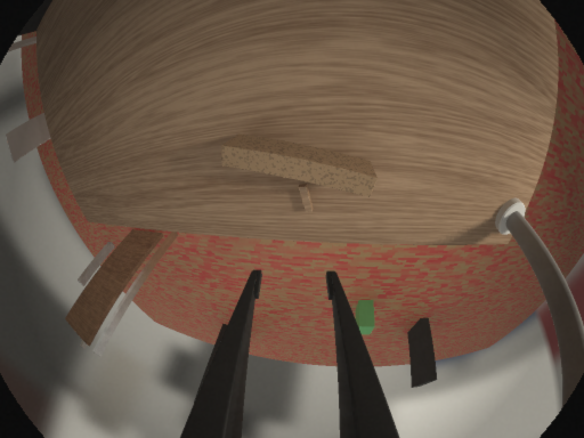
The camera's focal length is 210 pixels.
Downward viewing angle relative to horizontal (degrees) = 51
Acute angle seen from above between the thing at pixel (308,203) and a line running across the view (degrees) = 75
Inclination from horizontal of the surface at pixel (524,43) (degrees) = 0
